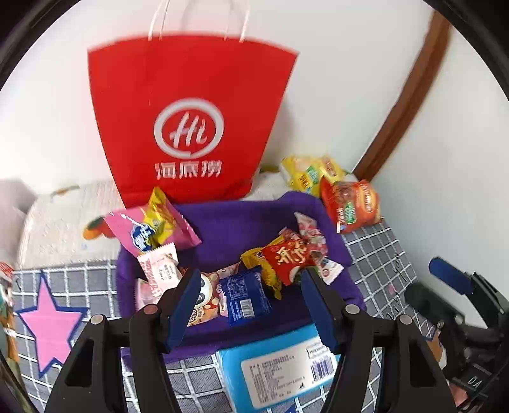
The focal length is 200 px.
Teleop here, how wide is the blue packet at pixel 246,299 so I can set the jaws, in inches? 1.7 inches
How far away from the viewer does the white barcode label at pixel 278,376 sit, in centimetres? 16.2 centimetres
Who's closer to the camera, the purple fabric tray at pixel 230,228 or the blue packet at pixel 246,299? the blue packet
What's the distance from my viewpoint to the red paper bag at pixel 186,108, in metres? 0.179 metres
